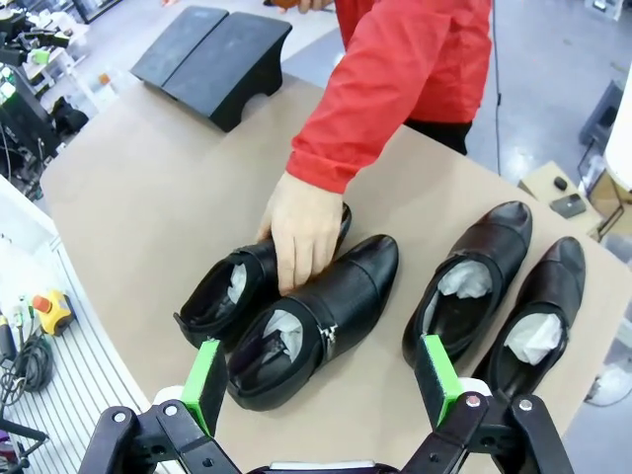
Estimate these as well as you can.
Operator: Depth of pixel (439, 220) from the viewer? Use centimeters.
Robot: Looks like 48.7 cm.
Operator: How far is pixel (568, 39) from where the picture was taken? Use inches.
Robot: Approximately 78.0 in.
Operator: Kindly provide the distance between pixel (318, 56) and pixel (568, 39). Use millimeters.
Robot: Roughly 2015 mm.
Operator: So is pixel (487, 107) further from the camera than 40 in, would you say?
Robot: yes
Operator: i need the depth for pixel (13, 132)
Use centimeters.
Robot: Looks like 198.7 cm.
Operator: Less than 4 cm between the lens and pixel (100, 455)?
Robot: no
